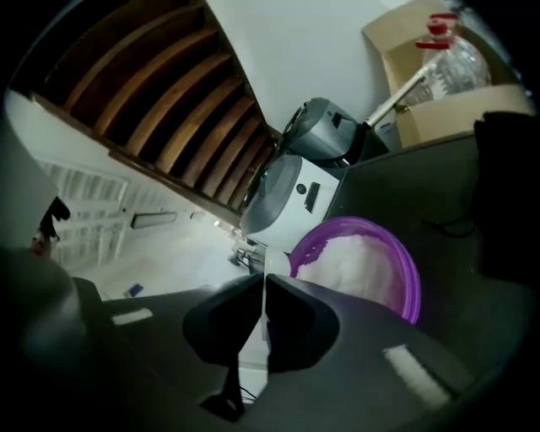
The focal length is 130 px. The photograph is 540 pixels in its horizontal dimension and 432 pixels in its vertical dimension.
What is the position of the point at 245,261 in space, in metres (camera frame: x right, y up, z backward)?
(-0.637, -1.509, -3.652)

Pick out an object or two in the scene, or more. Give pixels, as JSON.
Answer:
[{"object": "purple tub", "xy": [411, 283]}]

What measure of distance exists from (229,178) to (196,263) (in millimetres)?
1923

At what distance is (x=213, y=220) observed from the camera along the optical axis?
4537 mm

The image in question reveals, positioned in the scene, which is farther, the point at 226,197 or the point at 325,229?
the point at 226,197

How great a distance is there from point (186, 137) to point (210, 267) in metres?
2.520

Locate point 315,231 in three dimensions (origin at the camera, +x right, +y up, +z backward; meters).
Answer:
(0.068, -0.028, -0.173)

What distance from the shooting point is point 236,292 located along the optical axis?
0.073m

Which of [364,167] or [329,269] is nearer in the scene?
[329,269]

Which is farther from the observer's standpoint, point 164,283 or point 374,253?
point 164,283

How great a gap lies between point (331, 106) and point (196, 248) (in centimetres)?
352.6

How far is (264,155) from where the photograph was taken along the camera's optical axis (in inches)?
71.12

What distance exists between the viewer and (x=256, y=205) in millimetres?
578

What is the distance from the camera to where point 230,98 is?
967mm

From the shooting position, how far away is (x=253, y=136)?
1503 mm

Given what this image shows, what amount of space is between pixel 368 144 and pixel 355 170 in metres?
0.724

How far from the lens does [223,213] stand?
5.286 ft

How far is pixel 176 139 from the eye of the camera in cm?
81.9
